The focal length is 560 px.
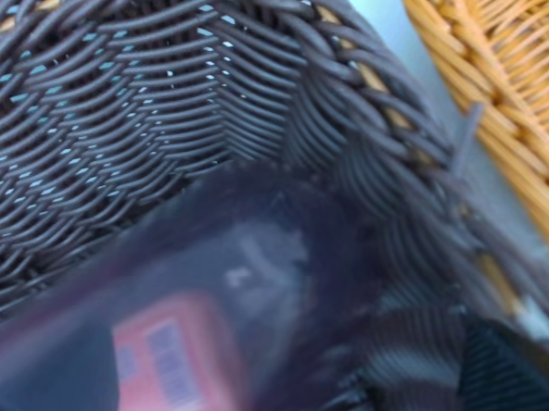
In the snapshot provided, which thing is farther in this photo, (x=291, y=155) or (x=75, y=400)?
(x=291, y=155)

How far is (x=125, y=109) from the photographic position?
6.53 inches

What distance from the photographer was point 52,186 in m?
0.179

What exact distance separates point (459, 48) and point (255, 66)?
54mm

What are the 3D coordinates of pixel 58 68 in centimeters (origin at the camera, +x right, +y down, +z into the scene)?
(-5.5, -3.5, 14.3)

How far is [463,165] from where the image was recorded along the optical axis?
0.116m

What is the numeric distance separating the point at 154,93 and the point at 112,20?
1.13 inches

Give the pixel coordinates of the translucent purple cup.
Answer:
(251, 276)

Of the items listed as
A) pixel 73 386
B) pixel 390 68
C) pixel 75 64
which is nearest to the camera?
pixel 73 386

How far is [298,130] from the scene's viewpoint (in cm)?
15.8

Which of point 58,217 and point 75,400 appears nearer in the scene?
point 75,400

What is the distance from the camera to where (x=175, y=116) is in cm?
17.4

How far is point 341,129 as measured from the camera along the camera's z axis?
0.141 metres

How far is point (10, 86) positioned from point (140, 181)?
6.0 centimetres

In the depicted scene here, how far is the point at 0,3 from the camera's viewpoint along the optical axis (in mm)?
131

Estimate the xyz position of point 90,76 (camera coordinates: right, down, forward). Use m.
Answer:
(-0.050, -0.035, 0.153)

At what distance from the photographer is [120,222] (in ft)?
0.672
